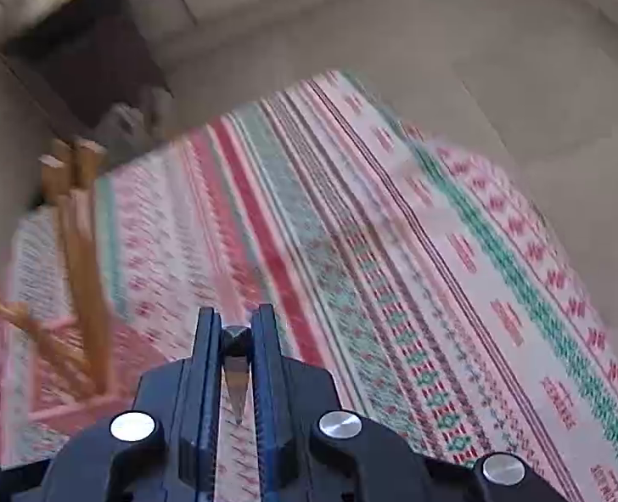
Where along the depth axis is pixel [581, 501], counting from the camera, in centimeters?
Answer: 25.9
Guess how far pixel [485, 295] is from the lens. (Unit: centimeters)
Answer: 36.6
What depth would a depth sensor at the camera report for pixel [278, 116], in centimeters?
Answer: 54.8
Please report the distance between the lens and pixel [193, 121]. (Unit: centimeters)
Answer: 107.5
